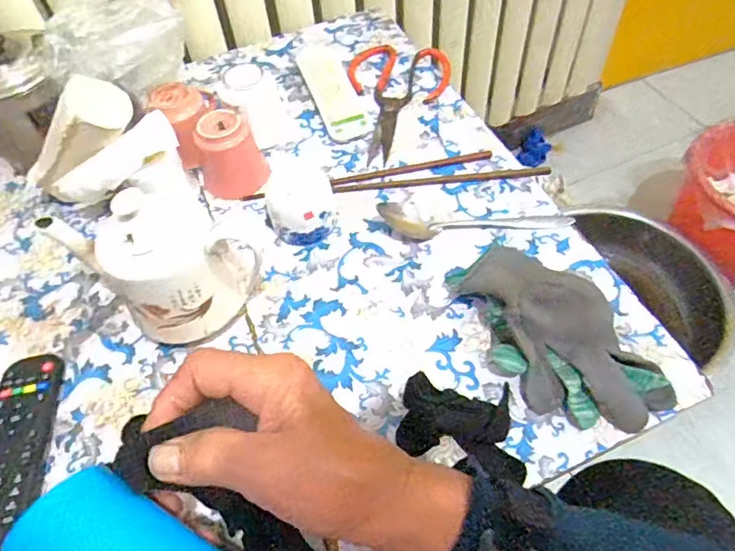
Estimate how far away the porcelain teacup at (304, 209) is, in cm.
47.4
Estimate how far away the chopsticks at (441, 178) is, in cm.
52.2
